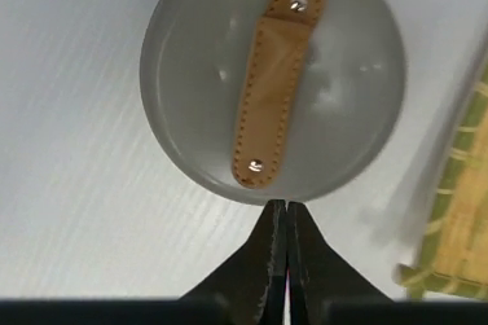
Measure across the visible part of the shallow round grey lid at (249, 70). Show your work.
Real size ≈ 10.3 cm
Opposite edges: (140, 70), (404, 70)
Apparent size = 404 − 140 = 264 px
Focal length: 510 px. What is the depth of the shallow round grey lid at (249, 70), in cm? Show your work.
Distance = focal length × real size / apparent size = 510 × 10.3 / 264 = 19.9 cm
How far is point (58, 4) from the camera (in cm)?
20.1
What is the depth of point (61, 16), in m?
0.203
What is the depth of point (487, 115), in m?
0.220
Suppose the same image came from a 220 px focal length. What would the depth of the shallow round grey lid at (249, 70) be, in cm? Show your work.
Distance = focal length × real size / apparent size = 220 × 10.3 / 264 = 8.6 cm
